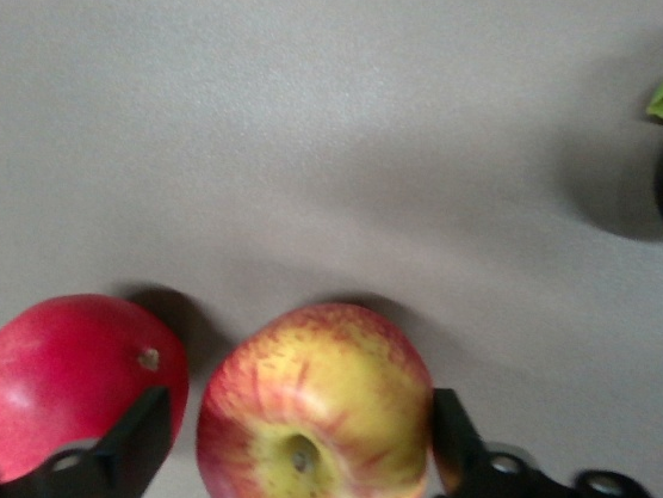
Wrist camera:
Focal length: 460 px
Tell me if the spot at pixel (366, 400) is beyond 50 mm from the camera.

Yep

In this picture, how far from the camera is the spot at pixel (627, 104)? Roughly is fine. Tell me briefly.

148 mm from the camera.

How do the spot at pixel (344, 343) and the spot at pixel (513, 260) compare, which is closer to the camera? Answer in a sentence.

The spot at pixel (344, 343) is closer to the camera.

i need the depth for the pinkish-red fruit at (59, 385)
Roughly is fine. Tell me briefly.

Roughly 138 mm.

